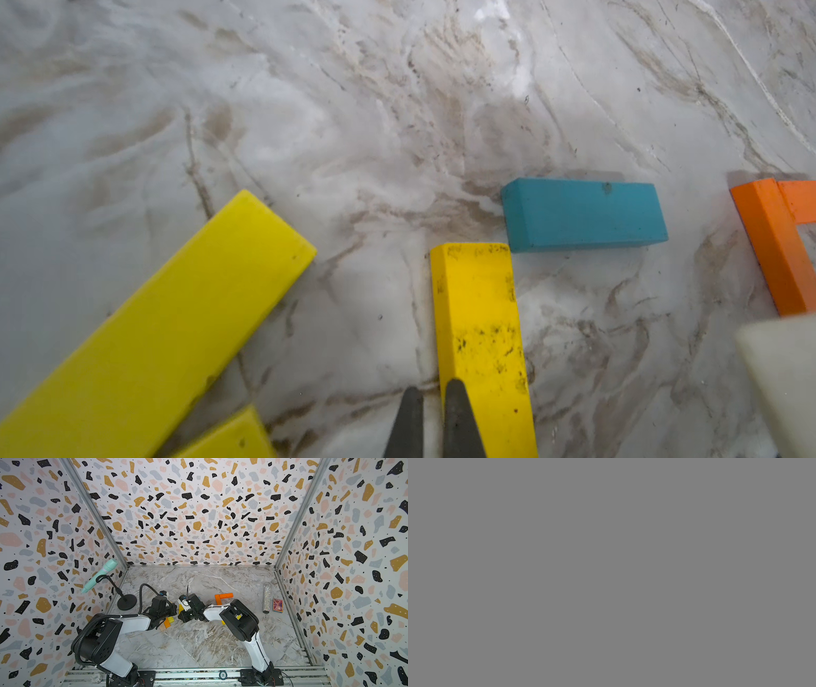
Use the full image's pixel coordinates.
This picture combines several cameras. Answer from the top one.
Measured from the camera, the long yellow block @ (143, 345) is 4 inches away.
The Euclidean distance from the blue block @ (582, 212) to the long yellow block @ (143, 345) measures 6 inches.
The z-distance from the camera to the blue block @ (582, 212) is 6 inches.
